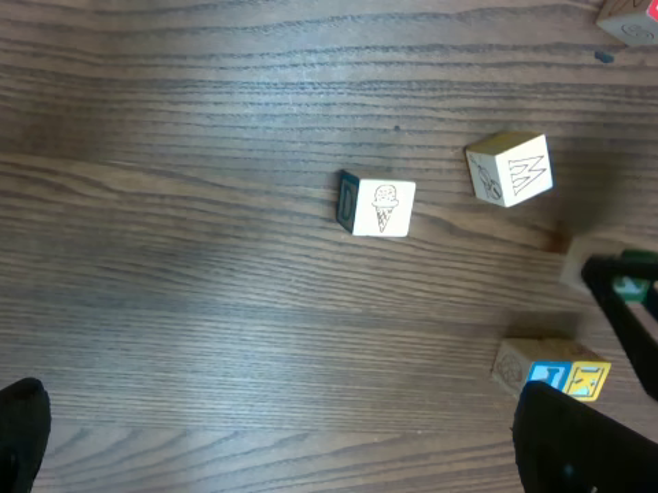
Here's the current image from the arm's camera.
Q1. Which way should someone move the whitish block located at (510, 163) so it appears centred left-to-right in the photo, with the camera unchanged?
A1. left

Q2. Along the horizontal axis of the image, is the whitish block located at (510, 163) left or right of the ice-cream drawing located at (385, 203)?
A2. right

Q3. If the camera-carrying gripper advances 3.6 in, do the fingertips stop short of the point even with the whitish block located at (510, 163)?
A3. yes

